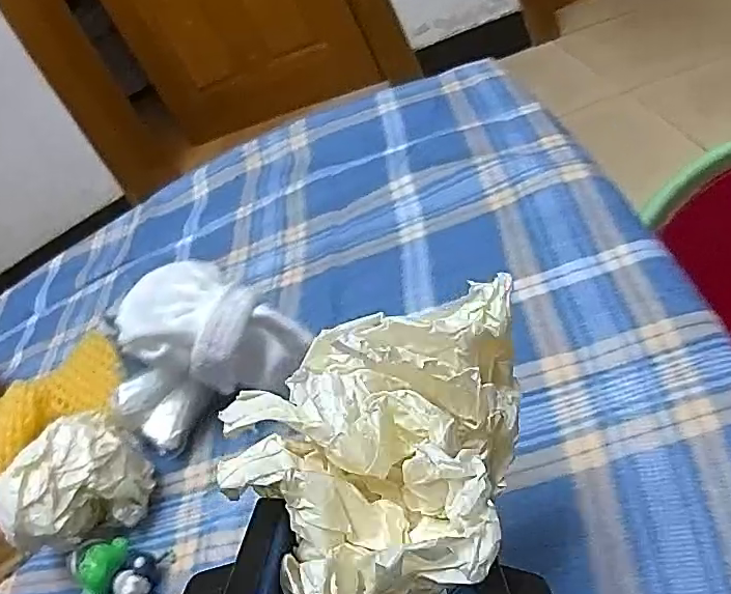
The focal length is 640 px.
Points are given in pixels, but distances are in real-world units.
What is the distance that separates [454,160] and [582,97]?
130.1 centimetres

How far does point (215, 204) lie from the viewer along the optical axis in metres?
0.435

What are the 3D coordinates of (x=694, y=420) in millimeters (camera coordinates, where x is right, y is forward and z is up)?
(103, 179, -37)

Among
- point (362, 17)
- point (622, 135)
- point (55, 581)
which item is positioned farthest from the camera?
point (362, 17)

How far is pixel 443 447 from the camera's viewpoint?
100 millimetres

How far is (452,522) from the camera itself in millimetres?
95

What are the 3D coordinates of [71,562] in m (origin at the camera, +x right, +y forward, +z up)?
(-0.119, 0.222, -0.104)

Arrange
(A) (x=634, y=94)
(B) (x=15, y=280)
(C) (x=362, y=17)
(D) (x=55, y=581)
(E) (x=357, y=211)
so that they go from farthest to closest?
1. (B) (x=15, y=280)
2. (C) (x=362, y=17)
3. (A) (x=634, y=94)
4. (E) (x=357, y=211)
5. (D) (x=55, y=581)

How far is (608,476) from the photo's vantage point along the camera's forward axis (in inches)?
7.07

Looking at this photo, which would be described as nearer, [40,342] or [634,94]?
[40,342]

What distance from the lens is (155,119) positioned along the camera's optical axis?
2.339 m

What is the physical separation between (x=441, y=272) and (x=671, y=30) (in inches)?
68.10

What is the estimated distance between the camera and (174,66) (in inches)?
82.36

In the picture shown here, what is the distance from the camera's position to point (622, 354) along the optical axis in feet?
0.691

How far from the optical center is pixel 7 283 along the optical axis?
204.0cm

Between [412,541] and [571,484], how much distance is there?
4.19 inches

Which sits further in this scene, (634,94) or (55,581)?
(634,94)

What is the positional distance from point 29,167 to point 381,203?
72.80 inches

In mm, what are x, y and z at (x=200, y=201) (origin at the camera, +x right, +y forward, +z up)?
(-119, 453, 70)

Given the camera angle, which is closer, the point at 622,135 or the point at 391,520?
the point at 391,520

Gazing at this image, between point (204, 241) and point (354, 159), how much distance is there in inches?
4.26

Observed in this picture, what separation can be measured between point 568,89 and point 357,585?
1.640m

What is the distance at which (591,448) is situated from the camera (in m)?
0.189
